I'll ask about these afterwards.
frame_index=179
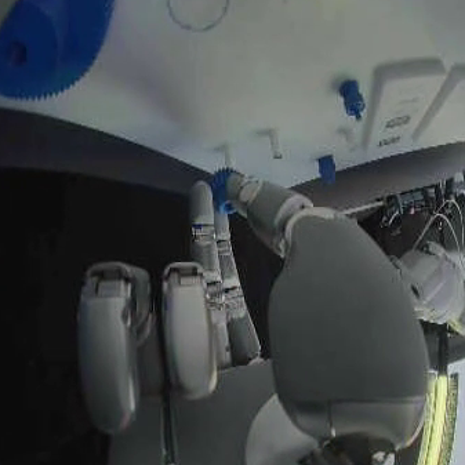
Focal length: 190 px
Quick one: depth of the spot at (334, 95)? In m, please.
approximately 0.111 m

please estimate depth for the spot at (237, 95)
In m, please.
approximately 0.110 m

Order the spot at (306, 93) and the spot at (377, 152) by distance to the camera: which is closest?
the spot at (306, 93)

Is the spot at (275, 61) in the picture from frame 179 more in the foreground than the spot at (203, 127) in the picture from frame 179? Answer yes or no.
yes

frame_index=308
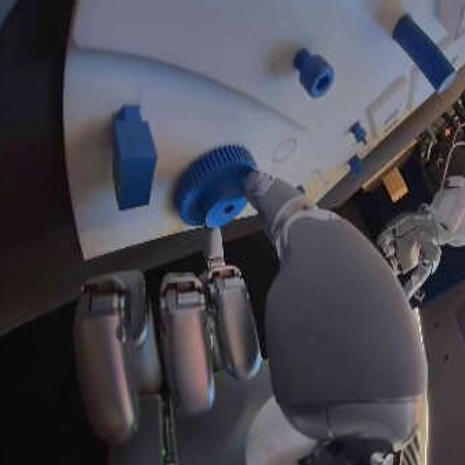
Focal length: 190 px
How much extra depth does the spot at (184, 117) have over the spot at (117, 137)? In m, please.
approximately 0.026 m

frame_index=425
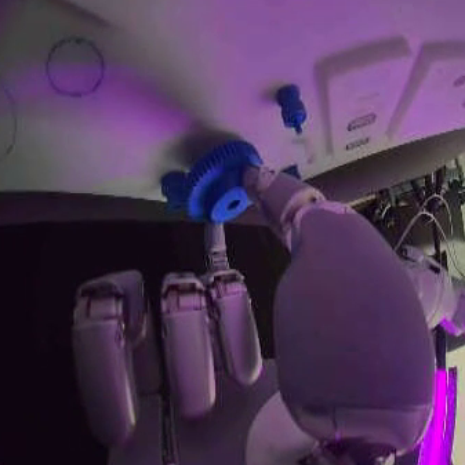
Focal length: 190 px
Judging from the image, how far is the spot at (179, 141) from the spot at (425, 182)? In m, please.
approximately 0.822 m

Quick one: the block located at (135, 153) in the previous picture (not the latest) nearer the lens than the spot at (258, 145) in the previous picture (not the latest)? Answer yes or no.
yes

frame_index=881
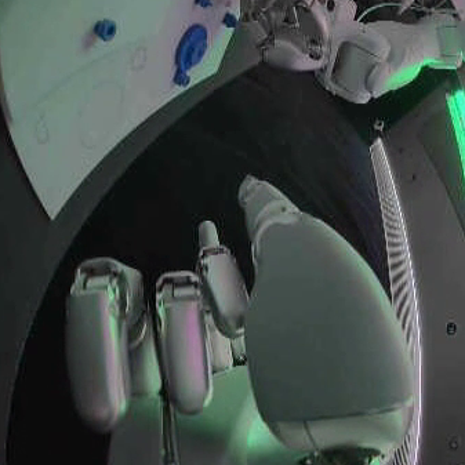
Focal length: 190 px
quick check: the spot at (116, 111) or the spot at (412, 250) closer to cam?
the spot at (116, 111)

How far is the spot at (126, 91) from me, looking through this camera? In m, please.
approximately 0.183 m

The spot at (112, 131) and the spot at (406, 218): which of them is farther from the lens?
the spot at (406, 218)

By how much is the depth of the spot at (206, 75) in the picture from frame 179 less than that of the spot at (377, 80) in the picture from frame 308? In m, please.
0.020 m

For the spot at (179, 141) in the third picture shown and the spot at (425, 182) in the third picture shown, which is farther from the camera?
the spot at (425, 182) in the third picture shown

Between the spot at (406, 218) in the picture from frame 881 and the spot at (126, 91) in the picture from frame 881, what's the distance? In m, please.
approximately 2.143 m

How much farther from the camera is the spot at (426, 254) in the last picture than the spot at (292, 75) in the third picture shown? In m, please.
0.911 m

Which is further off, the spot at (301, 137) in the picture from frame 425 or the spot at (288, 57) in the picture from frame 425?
the spot at (301, 137) in the picture from frame 425

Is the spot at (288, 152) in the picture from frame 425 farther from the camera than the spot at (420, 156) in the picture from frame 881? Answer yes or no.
no

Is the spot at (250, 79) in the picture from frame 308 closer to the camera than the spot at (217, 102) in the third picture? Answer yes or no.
yes

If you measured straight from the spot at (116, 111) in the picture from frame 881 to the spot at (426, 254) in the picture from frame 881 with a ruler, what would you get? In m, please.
approximately 1.931 m

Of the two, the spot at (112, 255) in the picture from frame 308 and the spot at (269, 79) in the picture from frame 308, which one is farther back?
the spot at (112, 255) in the picture from frame 308

